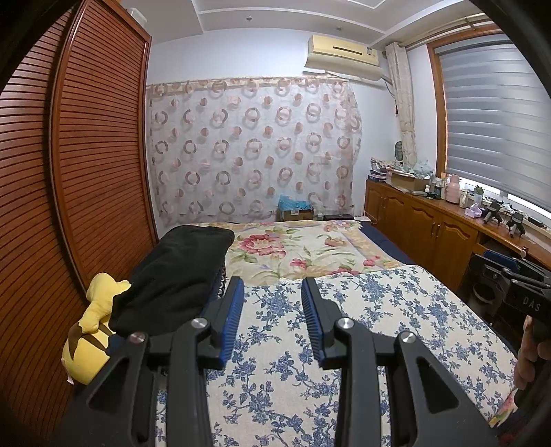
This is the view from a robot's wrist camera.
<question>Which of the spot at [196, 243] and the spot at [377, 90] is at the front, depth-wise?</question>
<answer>spot at [196, 243]</answer>
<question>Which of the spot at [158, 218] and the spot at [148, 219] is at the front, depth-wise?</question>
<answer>spot at [148, 219]</answer>
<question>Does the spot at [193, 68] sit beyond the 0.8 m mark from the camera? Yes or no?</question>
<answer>yes</answer>
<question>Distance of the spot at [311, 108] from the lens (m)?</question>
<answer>1.92</answer>
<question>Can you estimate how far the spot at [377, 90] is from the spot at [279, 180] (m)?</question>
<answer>1.66</answer>
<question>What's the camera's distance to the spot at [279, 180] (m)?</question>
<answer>2.18</answer>
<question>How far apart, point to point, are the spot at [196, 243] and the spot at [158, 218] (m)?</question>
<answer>2.11</answer>
